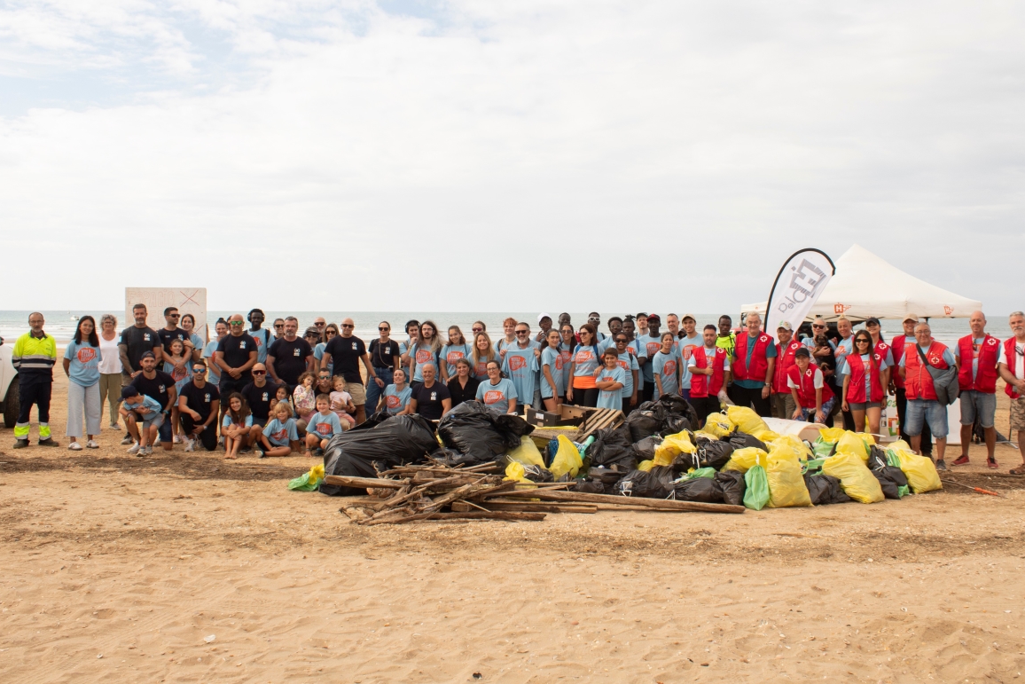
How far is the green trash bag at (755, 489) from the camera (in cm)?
632.8
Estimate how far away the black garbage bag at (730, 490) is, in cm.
636.3
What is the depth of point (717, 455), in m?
6.617
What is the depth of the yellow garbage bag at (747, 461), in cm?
653.9
